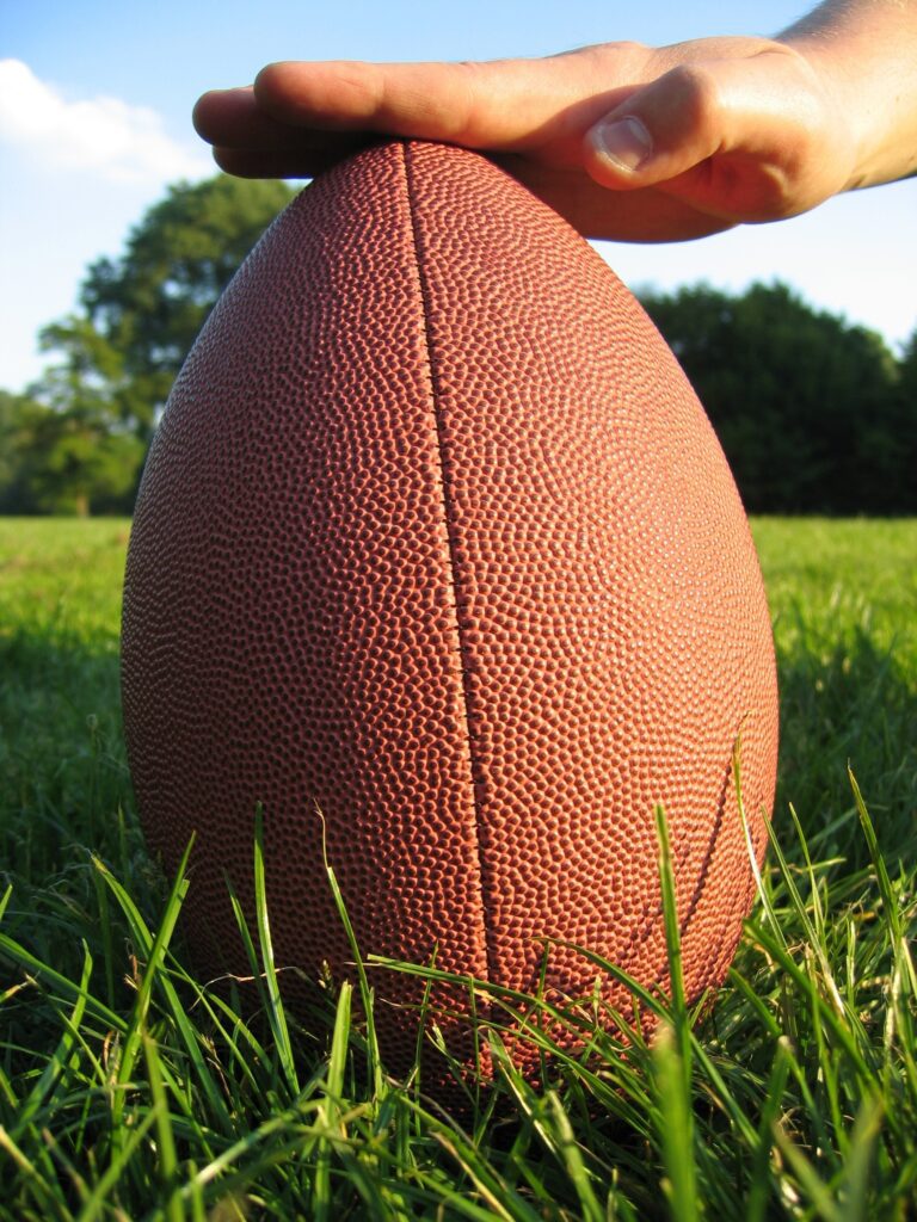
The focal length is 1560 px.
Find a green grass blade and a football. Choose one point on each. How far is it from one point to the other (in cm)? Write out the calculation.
Green grass blade: at (269, 962), depth ≈ 38.4 cm
Football: at (445, 611), depth ≈ 38.7 cm
Difference in the image plane ≈ 9.7 cm
Depth difference = 38.7 - 38.4 = 0.3 cm
Distance = √(difference in the image plane² + depth difference²) = √(9.7² + 0.3²) = 9.7 cm
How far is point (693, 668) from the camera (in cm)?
40.9
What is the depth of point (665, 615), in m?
0.406
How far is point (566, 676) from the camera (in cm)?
38.8
